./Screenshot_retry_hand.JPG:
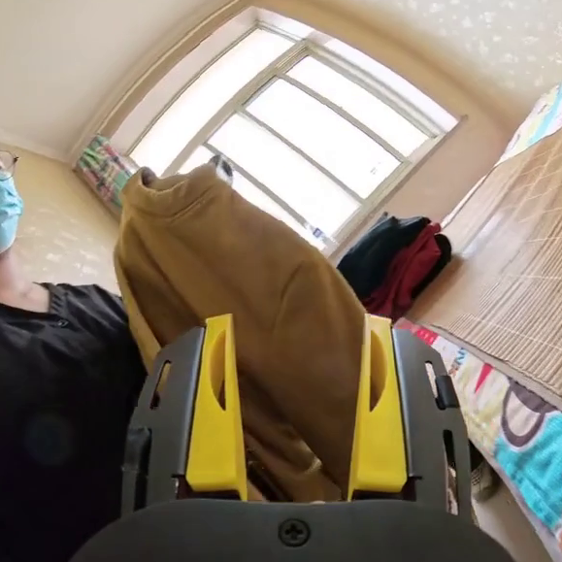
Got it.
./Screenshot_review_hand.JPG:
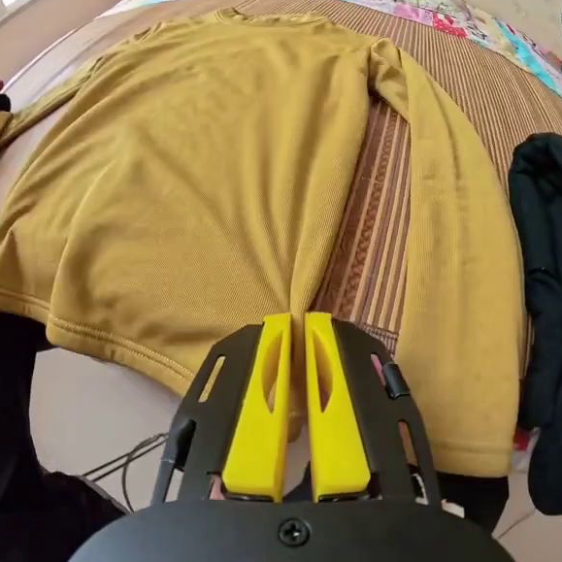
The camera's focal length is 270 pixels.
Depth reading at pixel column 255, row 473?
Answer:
Somewhere near 5.5cm.
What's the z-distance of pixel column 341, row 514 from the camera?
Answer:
Around 3.9cm.
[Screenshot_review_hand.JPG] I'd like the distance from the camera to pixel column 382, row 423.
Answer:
It's about 6.5cm away.
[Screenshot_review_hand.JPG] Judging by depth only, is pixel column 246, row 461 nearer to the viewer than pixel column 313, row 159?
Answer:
yes
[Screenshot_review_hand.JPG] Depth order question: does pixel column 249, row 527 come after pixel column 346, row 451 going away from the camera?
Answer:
no
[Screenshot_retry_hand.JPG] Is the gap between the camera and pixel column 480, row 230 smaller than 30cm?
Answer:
no
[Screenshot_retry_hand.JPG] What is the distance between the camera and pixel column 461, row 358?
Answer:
I'd say 37.5cm.
